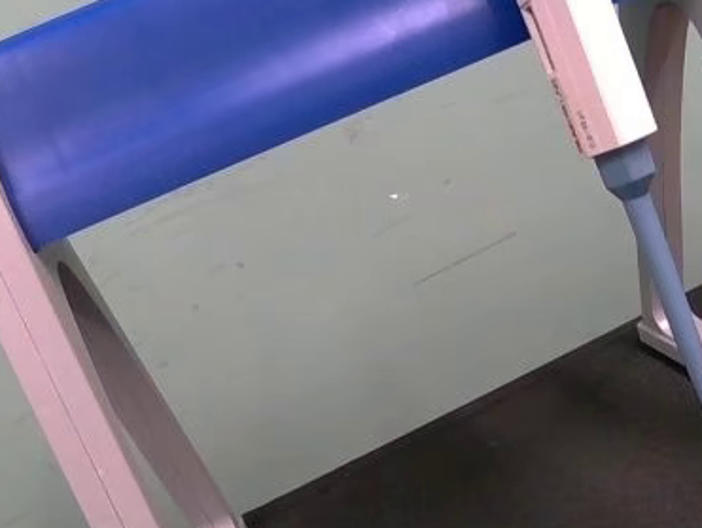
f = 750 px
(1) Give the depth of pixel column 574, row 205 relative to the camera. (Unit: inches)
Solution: Looks like 28.2 in.
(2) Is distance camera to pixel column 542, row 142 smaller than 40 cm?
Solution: No.
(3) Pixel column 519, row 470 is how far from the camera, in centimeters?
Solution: Close to 36.0 cm.
